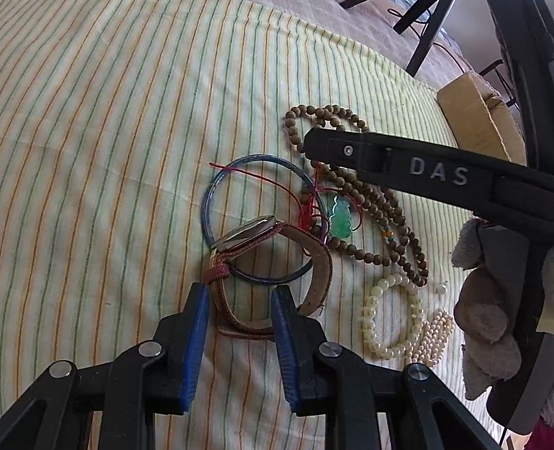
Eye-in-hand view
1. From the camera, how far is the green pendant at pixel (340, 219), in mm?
Looks like 180 millimetres.
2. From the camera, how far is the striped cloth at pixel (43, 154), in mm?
Looks like 109 millimetres.
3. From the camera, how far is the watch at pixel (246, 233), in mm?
Looks like 131 millimetres.
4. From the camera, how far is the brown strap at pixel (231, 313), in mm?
Looks like 126 millimetres.
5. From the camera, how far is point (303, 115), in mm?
Looks like 197 millimetres.
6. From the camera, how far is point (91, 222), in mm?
Looks like 115 millimetres.
